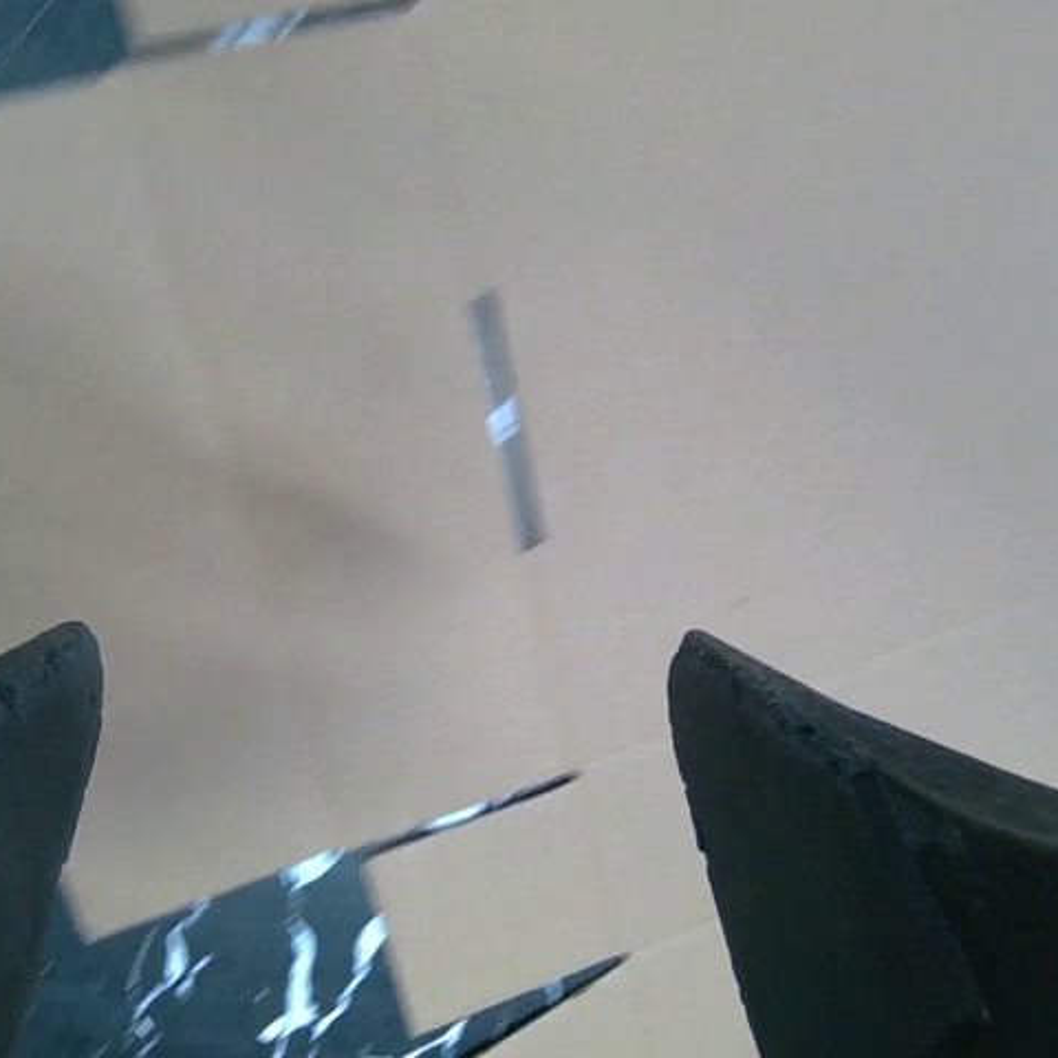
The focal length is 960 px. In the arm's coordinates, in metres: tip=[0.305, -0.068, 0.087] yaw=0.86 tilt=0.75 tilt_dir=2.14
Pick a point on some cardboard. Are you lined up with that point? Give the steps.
Cardboard: at (898, 252)
Where the gripper would land if lowered vertically: (306, 568)
Offset right in the picture: about 0.150 m
Offset up in the picture: about 0.074 m
Picture right, in the arm's axes = (cos(yaw), sin(yaw)) = (cos(0.86), sin(0.86)) = (0.652, 0.758)
Picture up, in the arm's axes = (-sin(yaw), cos(yaw)) = (-0.758, 0.652)
Move = offset right * picture right + offset up * picture up = 0.150 * (0.652, 0.758) + 0.074 * (-0.758, 0.652) = (0.042, 0.162) m
Target = tip + move = (0.305, -0.068) + (0.042, 0.162) = (0.347, 0.094) m
Distance to move = sqrt(0.042^2 + 0.162^2) = 0.167 m
Lined up (within 0.02 m)? 0.167 >= 0.02, so no
